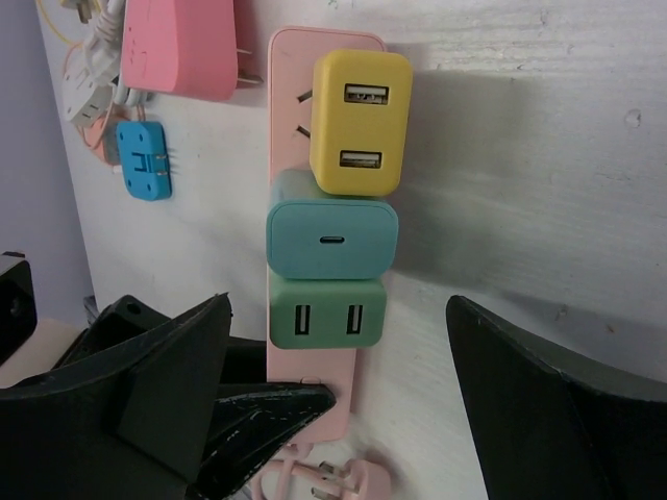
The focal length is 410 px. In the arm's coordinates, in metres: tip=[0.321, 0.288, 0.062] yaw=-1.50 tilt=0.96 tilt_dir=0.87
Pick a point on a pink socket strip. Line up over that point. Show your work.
Pink socket strip: at (295, 47)
Where the gripper would land: (338, 305)
Offset right in the picture: about -0.022 m
Offset up in the picture: about 0.090 m
Picture right, in the arm's axes = (cos(yaw), sin(yaw)) = (cos(-1.50), sin(-1.50)) = (0.071, -0.997)
Picture up, in the arm's axes = (-sin(yaw), cos(yaw)) = (0.997, 0.071)
Move = offset right * picture right + offset up * picture up = -0.022 * (0.071, -0.997) + 0.090 * (0.997, 0.071) = (0.088, 0.028) m
Goal = tip + move = (0.321, 0.288) + (0.088, 0.028) = (0.409, 0.316) m
Distance to move = sqrt(0.088^2 + 0.028^2) = 0.092 m
Already lined up (within 0.02 m)? 0.092 >= 0.02, so no
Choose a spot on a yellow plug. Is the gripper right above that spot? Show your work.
Yellow plug: at (362, 88)
Where the gripper would land: (338, 305)
Offset right in the picture: about 0.018 m
Offset up in the picture: about 0.072 m
Picture right, in the arm's axes = (cos(yaw), sin(yaw)) = (cos(-1.50), sin(-1.50)) = (0.071, -0.997)
Picture up, in the arm's axes = (-sin(yaw), cos(yaw)) = (0.997, 0.071)
Move = offset right * picture right + offset up * picture up = 0.018 * (0.071, -0.997) + 0.072 * (0.997, 0.071) = (0.073, -0.013) m
Goal = tip + move = (0.321, 0.288) + (0.073, -0.013) = (0.394, 0.275) m
Distance to move = sqrt(0.073^2 + (-0.013)^2) = 0.074 m
Lined up (within 0.02 m)? 0.074 >= 0.02, so no
